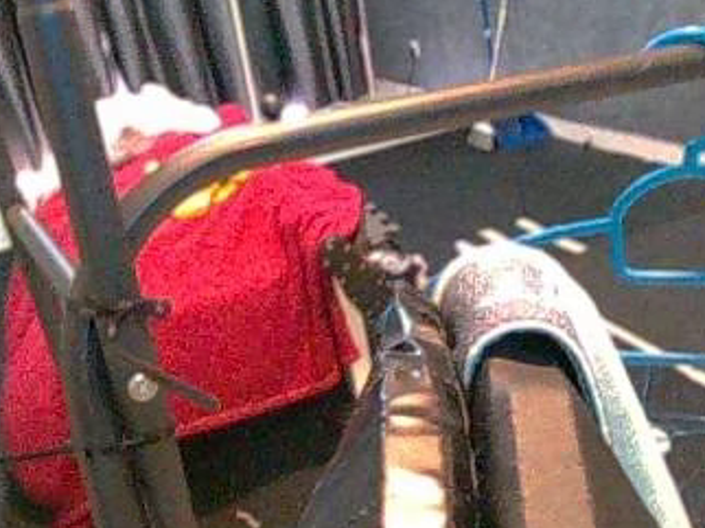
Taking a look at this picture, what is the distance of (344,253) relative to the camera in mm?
1431

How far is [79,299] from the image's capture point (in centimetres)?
33.5

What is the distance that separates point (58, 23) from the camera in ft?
1.030

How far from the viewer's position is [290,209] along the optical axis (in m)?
1.539

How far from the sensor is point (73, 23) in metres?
0.318

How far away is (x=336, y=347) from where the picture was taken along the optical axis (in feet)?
4.948

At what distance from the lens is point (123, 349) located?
321mm

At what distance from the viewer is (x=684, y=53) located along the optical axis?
0.414m

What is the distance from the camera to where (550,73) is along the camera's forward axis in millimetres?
403
